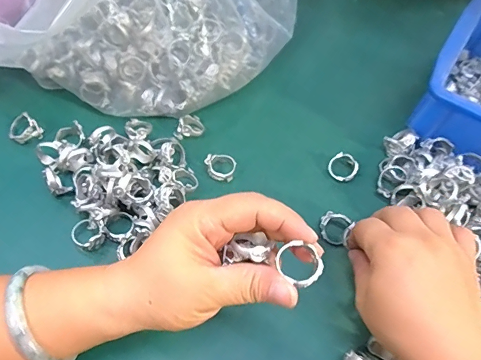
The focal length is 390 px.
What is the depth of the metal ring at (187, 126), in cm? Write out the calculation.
Opposite edges: (176, 128), (205, 128)
Real span ≈ 2.8 cm
Span in the image = 205 - 176 = 29 px
Depth = focal length * real span / span in the image = 390 * 2.8 / 29 = 37.7 cm
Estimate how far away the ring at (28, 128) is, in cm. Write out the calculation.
Opposite edges: (18, 115), (41, 138)
Real span ≈ 3.1 cm
Span in the image = sqrt((41 - 18)^2 + (138 - 115)^2) = 33 px
Depth = focal length * real span / span in the image = 390 * 3.1 / 33 = 36.6 cm
